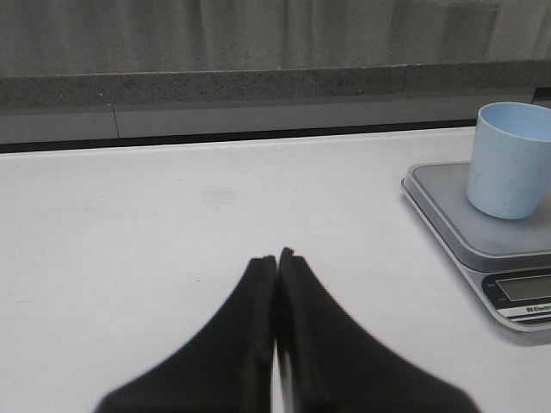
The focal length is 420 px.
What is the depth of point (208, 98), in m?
0.526
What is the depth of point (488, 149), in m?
0.343
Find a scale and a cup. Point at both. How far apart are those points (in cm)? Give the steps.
Scale: pixel (502, 255), depth ≈ 33.4 cm
Cup: pixel (510, 172), depth ≈ 33.9 cm
Difference in the image plane ≈ 6.6 cm
Depth difference = 33.9 - 33.4 = 0.5 cm
Straight-line distance = √(difference in the image plane² + depth difference²) = √(6.6² + 0.5²) = 6.6 cm
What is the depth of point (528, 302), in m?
0.315
